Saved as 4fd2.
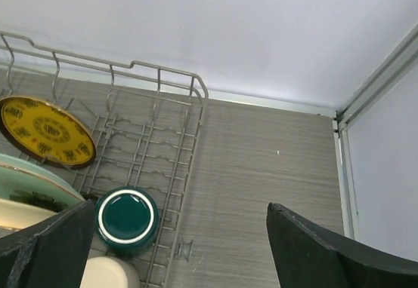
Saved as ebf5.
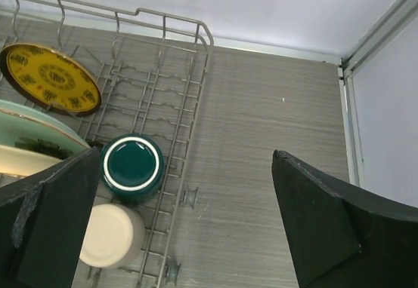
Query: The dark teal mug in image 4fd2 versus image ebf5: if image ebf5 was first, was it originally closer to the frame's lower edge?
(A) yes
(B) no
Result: (B) no
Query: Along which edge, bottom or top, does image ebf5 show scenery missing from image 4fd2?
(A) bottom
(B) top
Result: (A) bottom
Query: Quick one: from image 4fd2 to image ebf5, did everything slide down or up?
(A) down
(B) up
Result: (B) up
